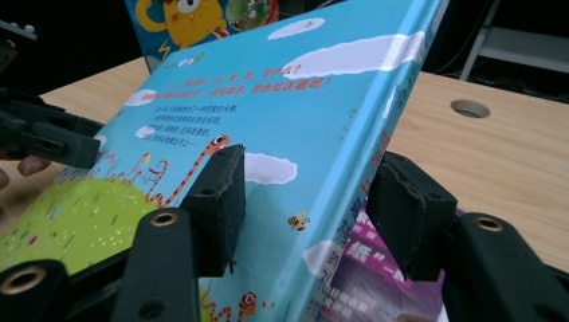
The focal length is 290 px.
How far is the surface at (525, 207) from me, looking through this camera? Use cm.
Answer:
roughly 26.7 cm
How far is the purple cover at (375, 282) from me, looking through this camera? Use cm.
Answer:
roughly 16.8 cm
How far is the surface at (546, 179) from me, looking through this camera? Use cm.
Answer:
roughly 29.4 cm
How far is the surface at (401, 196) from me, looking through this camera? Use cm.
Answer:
roughly 8.0 cm
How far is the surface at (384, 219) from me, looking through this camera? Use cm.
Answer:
roughly 9.1 cm
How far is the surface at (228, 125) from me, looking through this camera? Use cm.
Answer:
roughly 15.9 cm
